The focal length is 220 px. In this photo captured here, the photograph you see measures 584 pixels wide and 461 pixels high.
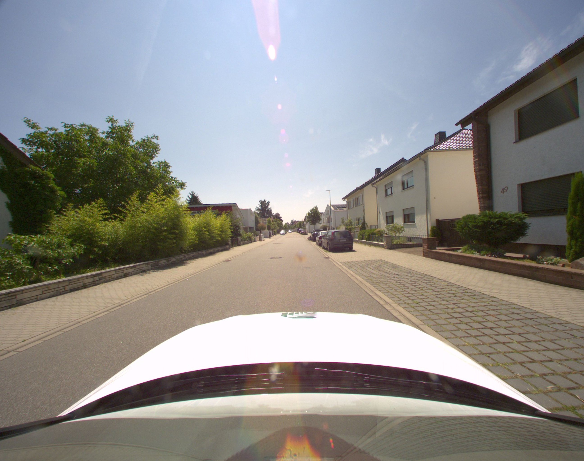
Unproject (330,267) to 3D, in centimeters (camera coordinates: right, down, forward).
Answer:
(145, 161, 932)

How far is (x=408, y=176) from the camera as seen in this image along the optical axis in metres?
17.7

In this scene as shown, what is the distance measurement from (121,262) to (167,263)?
5.91ft

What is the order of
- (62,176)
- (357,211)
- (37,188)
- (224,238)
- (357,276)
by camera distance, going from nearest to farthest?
1. (357,276)
2. (37,188)
3. (62,176)
4. (224,238)
5. (357,211)

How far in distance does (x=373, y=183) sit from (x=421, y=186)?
13140 millimetres

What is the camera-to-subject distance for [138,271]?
890cm

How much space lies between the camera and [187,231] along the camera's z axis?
11896mm

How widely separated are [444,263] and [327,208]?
70695 mm

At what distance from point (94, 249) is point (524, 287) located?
1470 centimetres

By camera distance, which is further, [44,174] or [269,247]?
[269,247]

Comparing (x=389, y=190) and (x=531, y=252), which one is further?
(x=389, y=190)

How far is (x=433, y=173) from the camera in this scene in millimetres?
14660

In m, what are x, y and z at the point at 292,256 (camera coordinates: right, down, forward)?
(-0.23, 1.67, 13.42)

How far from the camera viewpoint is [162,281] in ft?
24.6

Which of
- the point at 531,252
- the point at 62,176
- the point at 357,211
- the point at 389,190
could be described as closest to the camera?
the point at 531,252

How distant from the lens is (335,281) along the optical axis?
22.0 ft

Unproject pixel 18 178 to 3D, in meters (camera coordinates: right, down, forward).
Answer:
(-11.12, -1.99, 8.75)

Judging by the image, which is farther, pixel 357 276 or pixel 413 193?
pixel 413 193

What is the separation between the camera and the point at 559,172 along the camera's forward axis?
24.2 ft

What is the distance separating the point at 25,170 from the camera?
8.79 meters

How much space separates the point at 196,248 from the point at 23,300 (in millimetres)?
9757

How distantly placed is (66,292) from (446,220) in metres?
18.6

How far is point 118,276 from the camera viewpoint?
7894mm
